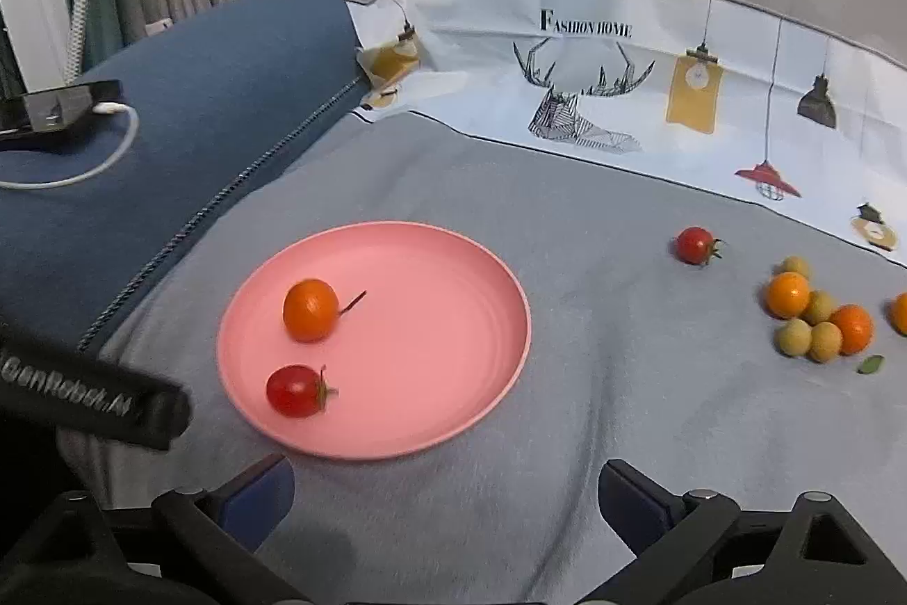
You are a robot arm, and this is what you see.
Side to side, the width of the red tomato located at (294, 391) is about 3.6cm.
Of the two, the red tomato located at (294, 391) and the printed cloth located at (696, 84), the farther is the printed cloth.
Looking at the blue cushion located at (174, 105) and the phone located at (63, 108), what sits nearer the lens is the phone.
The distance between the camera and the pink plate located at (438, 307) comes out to 35.7cm.
